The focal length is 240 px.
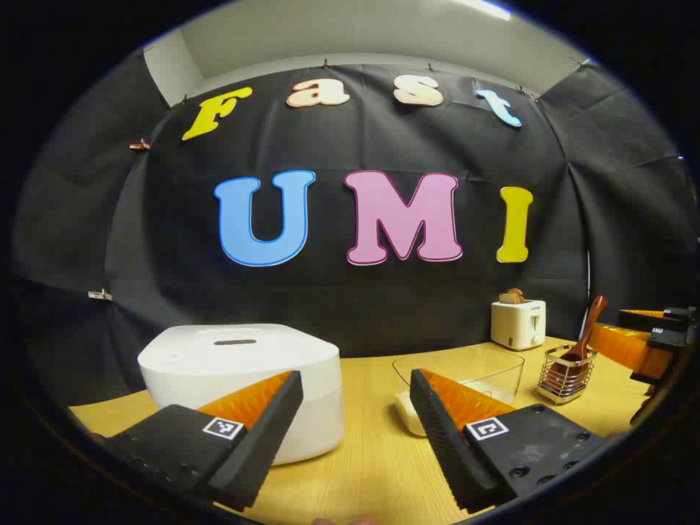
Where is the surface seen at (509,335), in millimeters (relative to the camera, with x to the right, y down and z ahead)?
(509, 261, 587)

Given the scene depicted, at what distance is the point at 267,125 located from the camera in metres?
0.657

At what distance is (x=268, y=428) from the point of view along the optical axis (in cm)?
7.2

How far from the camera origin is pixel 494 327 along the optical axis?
0.655m

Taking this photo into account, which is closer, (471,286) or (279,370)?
(279,370)

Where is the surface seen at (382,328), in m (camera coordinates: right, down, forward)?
(0.099, 0.229, 0.683)

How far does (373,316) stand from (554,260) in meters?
0.704

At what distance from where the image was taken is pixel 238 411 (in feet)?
0.261

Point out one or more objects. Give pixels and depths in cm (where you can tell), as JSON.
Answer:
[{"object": "counter", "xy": [365, 467]}, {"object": "white rice cooker", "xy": [241, 379], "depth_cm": 15.7}, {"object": "chopstick holder", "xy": [566, 375]}, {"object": "wooden spoon", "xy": [584, 337]}]

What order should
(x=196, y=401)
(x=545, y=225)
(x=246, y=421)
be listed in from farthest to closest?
1. (x=545, y=225)
2. (x=196, y=401)
3. (x=246, y=421)

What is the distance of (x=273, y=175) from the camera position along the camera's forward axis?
2.098ft

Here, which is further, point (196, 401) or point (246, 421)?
point (196, 401)

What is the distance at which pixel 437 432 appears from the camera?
0.070 meters

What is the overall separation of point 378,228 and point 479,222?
0.327 meters

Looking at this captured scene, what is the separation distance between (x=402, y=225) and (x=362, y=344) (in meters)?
0.425

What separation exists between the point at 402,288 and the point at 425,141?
0.551m

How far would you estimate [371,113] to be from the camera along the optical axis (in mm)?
654

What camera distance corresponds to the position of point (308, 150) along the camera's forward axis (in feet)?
2.120
